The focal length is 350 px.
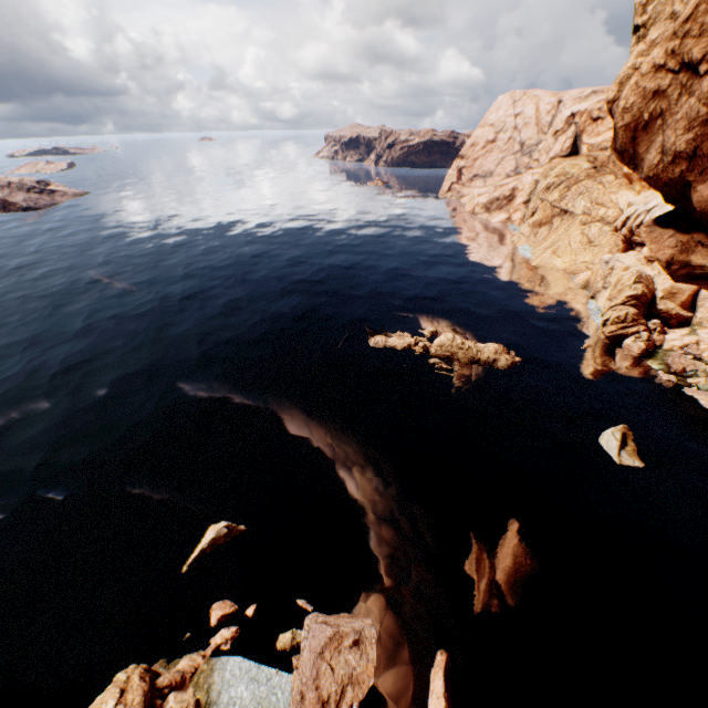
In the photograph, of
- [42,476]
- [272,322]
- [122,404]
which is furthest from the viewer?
[272,322]

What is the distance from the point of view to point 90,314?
171ft

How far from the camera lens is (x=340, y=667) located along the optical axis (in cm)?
1797

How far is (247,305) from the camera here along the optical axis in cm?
5384

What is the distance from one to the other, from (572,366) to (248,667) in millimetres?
40553

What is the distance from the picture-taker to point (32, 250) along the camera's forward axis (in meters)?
76.0

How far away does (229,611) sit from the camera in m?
21.0

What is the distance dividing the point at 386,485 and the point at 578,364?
1104 inches

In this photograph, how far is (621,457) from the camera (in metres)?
30.0

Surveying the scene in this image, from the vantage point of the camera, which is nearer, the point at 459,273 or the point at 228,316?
the point at 228,316

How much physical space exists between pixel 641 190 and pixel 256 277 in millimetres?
67741

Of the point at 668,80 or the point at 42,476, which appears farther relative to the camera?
the point at 42,476

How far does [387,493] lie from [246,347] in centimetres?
2618

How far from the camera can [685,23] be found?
1353cm

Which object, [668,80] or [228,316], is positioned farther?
[228,316]

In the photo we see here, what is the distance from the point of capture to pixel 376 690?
18375mm

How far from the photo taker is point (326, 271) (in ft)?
212

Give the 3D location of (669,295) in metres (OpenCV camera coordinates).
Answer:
(37.47, -6.89, 42.00)

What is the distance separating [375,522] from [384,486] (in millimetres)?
3116

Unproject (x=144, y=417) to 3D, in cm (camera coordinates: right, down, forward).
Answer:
(-2054, 623, 3469)

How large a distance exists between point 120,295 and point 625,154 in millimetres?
64872

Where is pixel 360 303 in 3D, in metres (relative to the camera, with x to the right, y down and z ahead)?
(0.93, -7.69, 54.09)

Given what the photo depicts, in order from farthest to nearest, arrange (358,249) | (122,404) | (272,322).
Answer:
(358,249) > (272,322) > (122,404)
